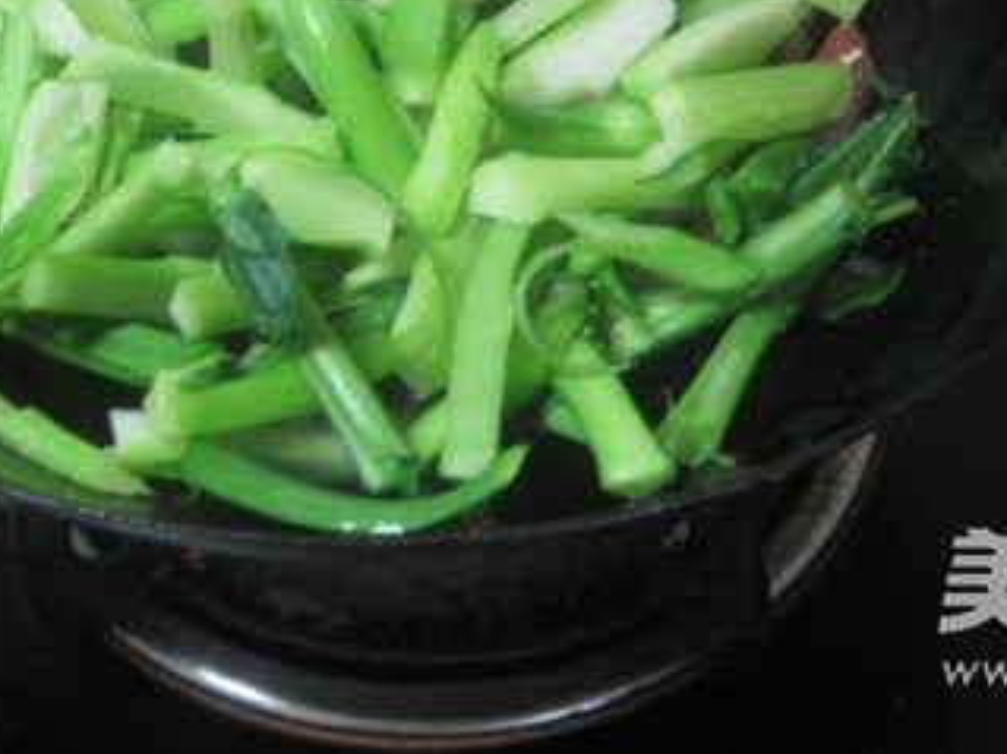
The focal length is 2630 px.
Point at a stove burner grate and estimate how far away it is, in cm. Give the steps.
Location: (462, 626)
Edges: (64, 638), (803, 588)
Size in the image = √((803 - 64)² + (638 - 588)²) = 741 px
True size ≈ 14.2 cm
Distance from the camera = focal length × true size / size in the image = 2630 × 14.2 / 741 = 50.4 cm
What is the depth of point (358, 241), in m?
0.504
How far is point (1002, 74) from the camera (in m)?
0.522
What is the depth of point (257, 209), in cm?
48.8
